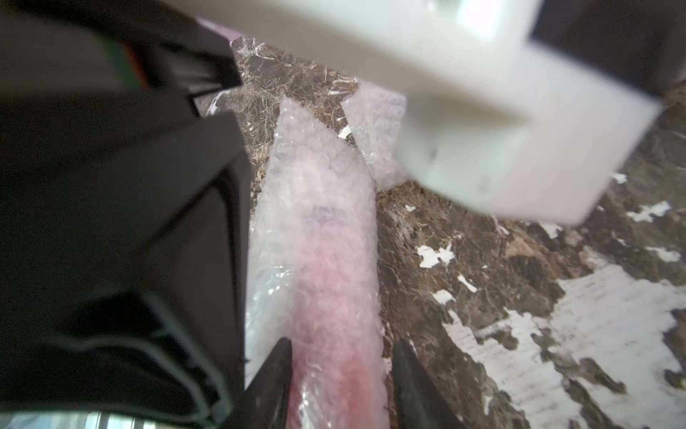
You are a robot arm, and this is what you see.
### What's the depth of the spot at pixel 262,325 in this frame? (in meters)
Around 0.10 m

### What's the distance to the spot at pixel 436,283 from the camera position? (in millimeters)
Around 148 mm

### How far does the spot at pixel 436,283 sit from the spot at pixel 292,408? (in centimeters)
Around 10 cm

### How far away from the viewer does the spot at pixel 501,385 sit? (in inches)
Around 5 in

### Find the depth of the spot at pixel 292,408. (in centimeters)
Around 9 cm

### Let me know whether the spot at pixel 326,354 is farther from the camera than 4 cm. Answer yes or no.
Yes

